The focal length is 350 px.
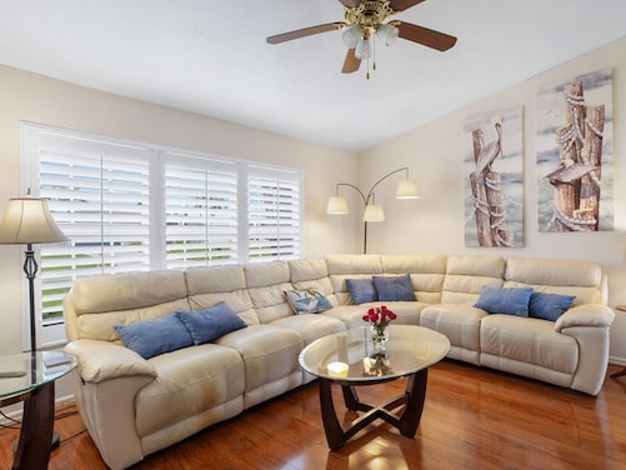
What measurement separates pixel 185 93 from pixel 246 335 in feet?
7.30

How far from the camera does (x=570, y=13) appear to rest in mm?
2954

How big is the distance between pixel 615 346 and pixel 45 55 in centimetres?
547

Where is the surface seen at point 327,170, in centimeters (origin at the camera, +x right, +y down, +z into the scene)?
(20, -93, 515)

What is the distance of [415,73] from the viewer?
3.49m

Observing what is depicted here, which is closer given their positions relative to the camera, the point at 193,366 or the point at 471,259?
the point at 193,366

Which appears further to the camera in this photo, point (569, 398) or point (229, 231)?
point (229, 231)

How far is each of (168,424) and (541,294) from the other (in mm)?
3441

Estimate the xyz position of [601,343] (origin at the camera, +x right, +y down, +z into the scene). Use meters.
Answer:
(2.21, 0.83, 2.84)

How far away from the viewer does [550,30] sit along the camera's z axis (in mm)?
3158

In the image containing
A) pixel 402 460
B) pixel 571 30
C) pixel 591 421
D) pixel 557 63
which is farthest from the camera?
pixel 557 63

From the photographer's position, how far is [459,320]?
3.56m

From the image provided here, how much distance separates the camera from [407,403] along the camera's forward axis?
2347mm

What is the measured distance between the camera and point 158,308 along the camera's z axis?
282 cm

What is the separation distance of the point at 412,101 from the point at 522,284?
233cm

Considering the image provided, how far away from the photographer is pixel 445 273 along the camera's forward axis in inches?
175

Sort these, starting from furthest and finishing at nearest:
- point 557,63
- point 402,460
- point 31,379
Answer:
point 557,63
point 402,460
point 31,379

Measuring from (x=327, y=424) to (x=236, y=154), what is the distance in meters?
2.90

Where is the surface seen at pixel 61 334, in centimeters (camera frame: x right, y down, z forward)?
(-196, 77, 264)

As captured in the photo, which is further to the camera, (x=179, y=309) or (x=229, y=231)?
(x=229, y=231)

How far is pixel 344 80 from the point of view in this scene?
3440 millimetres

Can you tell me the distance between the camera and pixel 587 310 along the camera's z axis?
2.99m

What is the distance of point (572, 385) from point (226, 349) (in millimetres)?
2749
